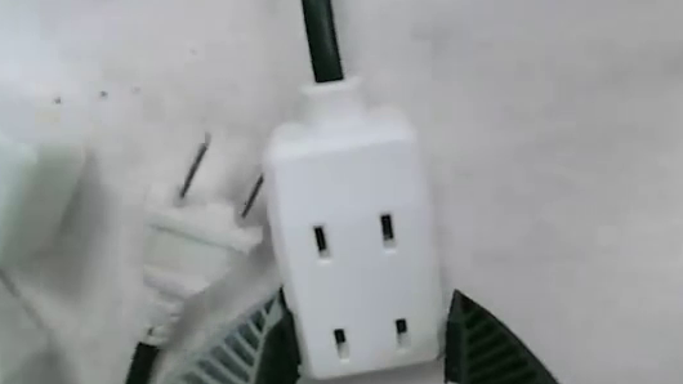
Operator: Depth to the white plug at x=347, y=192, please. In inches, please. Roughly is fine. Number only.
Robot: 4
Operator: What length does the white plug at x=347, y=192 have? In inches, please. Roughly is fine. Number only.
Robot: 2
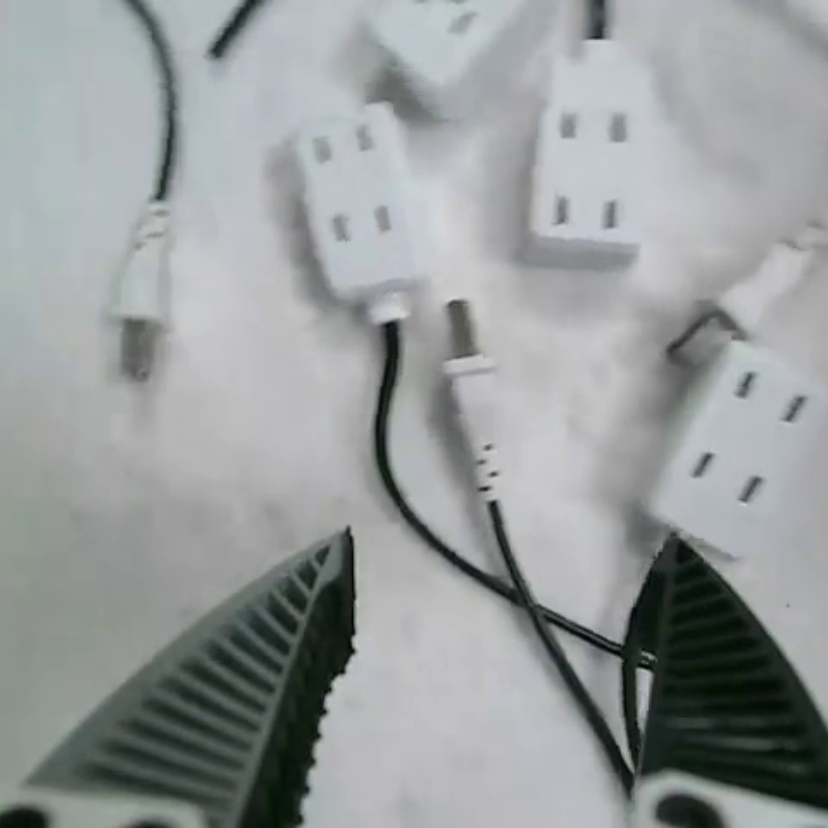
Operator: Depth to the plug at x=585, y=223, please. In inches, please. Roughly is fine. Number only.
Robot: 7
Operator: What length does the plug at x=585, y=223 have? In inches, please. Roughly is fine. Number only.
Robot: 2
